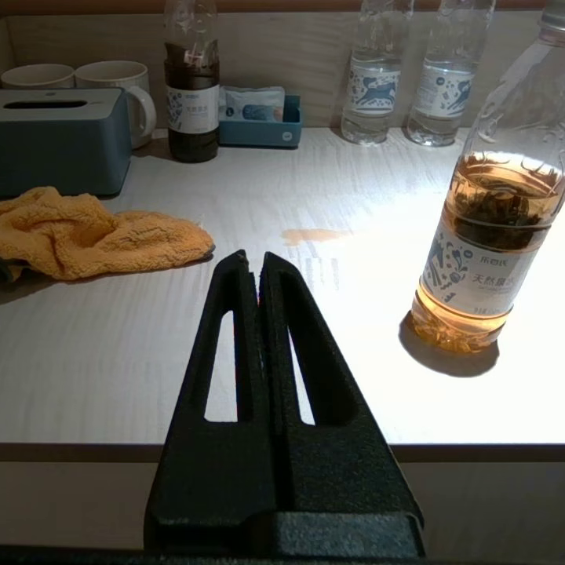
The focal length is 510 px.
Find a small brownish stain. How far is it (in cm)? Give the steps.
Position in the image: (296, 236)
Edges: (284, 238), (344, 236)
Size in pixels = sqrt((344 - 284)^2 + (238 - 236)^2) = 60 px
Physical size: about 5.9 cm
Distance = focal length * physical size / size in pixels = 510 * 5.9 / 60 = 50.1 cm
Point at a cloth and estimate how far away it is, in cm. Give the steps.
Position in the image: (45, 232)
Edges: (90, 195), (92, 275)
Size in pixels = sqrt((92 - 90)^2 + (275 - 195)^2) = 80 px
Physical size: about 7.1 cm
Distance = focal length * physical size / size in pixels = 510 * 7.1 / 80 = 45.3 cm
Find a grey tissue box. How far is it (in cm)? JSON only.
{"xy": [41, 138], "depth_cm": 52.2}
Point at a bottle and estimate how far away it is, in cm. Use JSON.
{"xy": [526, 143], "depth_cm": 28.5}
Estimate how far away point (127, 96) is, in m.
0.608
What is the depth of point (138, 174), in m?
0.619
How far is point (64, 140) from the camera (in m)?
0.523
